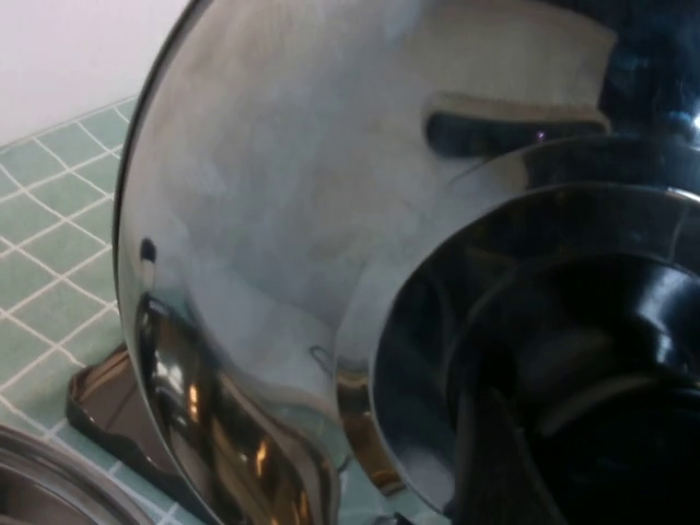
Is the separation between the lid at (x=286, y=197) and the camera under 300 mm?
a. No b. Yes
b.
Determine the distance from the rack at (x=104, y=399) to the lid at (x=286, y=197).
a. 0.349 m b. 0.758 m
a.
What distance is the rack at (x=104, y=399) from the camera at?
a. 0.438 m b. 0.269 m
a.
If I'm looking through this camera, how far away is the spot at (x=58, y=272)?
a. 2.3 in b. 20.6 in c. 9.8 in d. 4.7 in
b.
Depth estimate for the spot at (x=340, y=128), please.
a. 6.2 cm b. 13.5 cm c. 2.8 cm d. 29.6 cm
b.
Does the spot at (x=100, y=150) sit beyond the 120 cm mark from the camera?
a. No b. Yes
a.
